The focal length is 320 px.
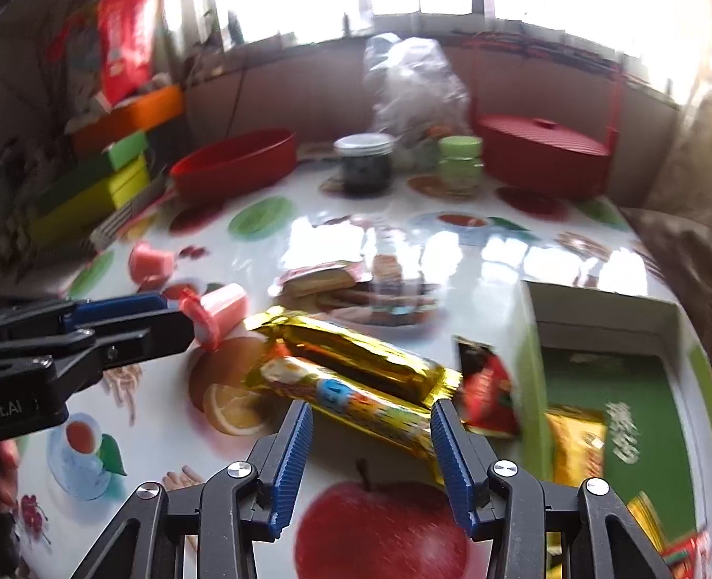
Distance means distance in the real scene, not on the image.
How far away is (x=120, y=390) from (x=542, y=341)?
0.315 metres

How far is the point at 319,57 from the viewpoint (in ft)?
1.682

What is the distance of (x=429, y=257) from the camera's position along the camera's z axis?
26.9cm

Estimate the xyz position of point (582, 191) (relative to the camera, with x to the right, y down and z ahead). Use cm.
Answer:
(30.8, -14.5, 34.6)

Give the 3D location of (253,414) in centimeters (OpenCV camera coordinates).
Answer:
(-6.2, 7.3, 17.3)

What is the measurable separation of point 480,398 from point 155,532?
14.6cm

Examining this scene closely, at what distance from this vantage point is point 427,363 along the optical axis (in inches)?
6.67

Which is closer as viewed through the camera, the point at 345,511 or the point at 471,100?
the point at 345,511

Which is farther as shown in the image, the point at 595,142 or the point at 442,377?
the point at 595,142

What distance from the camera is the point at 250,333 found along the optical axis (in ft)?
0.730

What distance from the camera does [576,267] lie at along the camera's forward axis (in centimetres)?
24.4

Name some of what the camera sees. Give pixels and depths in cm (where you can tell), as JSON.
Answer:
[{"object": "plain gold bar", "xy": [354, 353], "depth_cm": 17.2}, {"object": "small red packet", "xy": [490, 392], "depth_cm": 14.4}, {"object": "green box", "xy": [531, 387], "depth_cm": 13.8}, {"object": "table", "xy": [253, 568]}]

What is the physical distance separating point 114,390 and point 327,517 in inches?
7.76

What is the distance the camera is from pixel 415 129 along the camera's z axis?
0.412 meters

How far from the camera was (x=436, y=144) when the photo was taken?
410mm

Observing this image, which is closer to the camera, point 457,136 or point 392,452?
point 392,452

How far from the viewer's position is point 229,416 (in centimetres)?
17.3

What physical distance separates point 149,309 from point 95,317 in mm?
32
